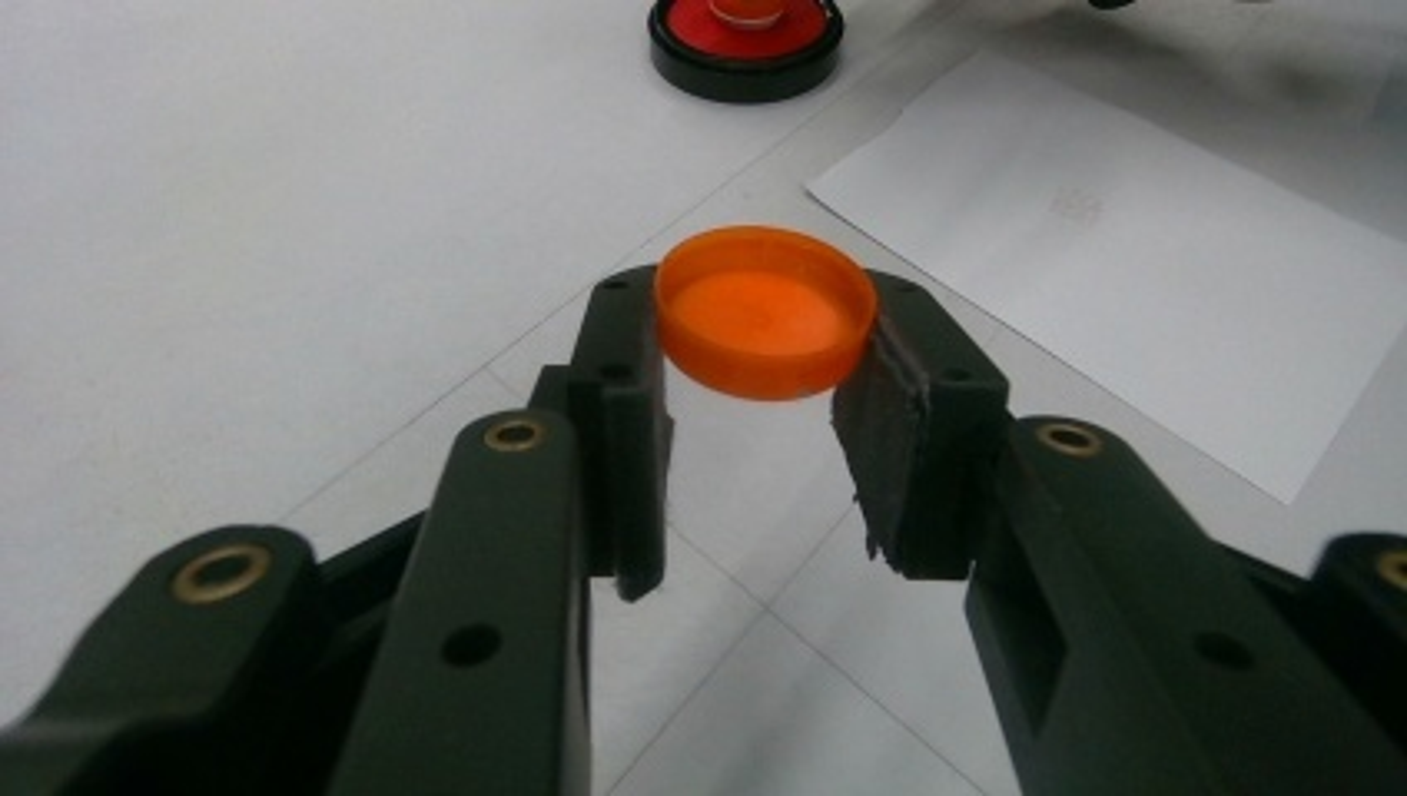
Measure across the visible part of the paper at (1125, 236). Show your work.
Actual span ≈ 15.0 cm
Opposite edges: (915, 103), (1361, 385)
Apparent span = √((1361 - 915)² + (385 - 103)²) = 528 px
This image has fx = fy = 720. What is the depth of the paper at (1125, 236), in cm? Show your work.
Distance from the camera = focal length × actual span / apparent span = 720 × 15.0 / 528 = 20.5 cm
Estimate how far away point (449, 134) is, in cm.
23.5
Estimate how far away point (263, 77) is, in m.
0.252
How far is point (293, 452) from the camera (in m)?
0.168
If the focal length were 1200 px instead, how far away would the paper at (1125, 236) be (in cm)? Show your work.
Distance from the camera = focal length × actual span / apparent span = 1200 × 15.0 / 528 = 34.1 cm
